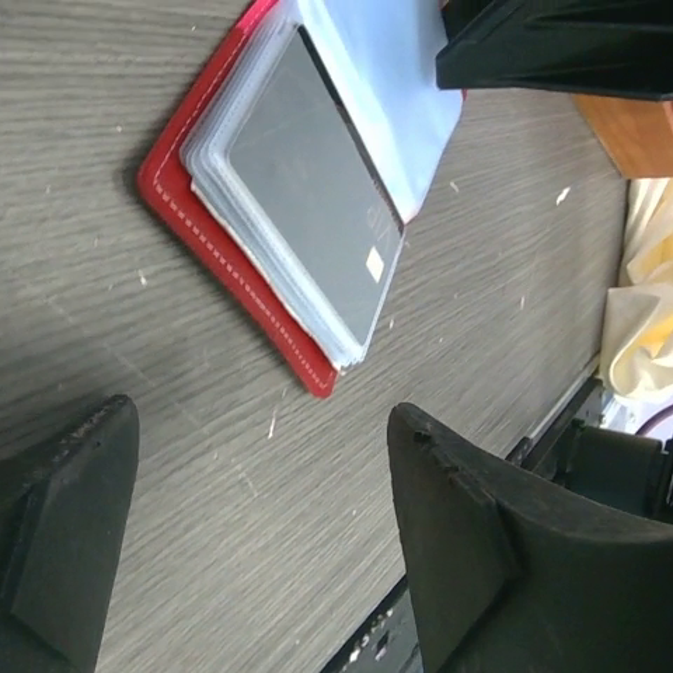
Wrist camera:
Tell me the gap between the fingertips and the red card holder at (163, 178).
Roughly 2.4 inches.
